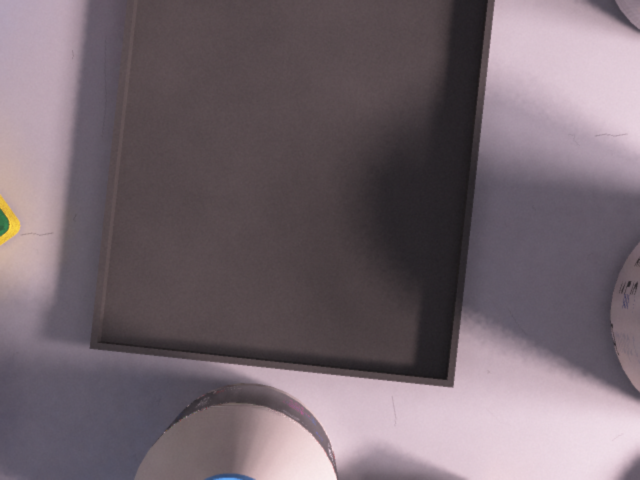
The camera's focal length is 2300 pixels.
### How far are the surface at [284, 219] and the surface at [473, 274] from each other?
6.6 centimetres

### How far are the surface at [27, 407] and the surface at [217, 386] from each other?
6.4 centimetres

### How far are the surface at [490, 107] and the surface at [630, 300] from each other?
8.9 centimetres

### Distance of the surface at [473, 274] from the lens?
76.8 centimetres

